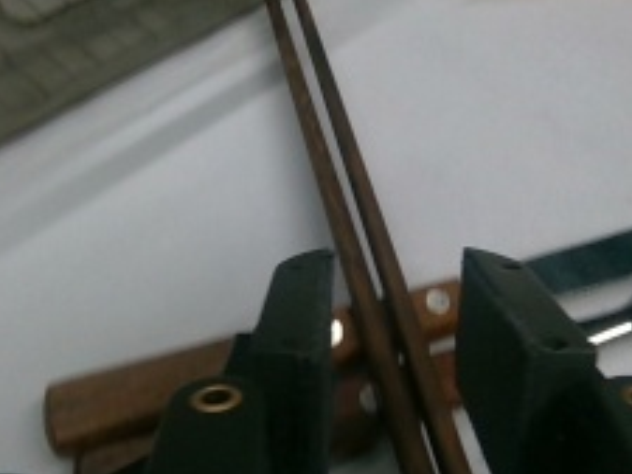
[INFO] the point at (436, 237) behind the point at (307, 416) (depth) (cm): 9.2
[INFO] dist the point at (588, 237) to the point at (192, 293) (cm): 11.1
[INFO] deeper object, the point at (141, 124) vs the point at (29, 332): point at (141, 124)
